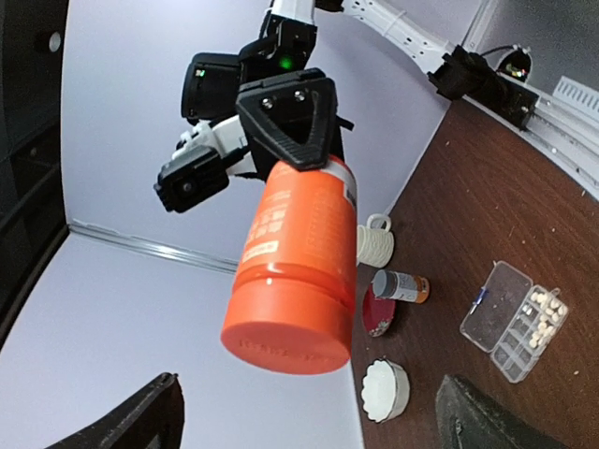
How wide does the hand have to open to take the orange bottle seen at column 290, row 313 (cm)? 4.7
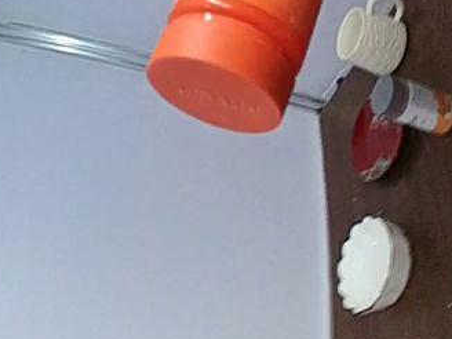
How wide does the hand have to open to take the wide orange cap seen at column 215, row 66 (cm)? 4.7
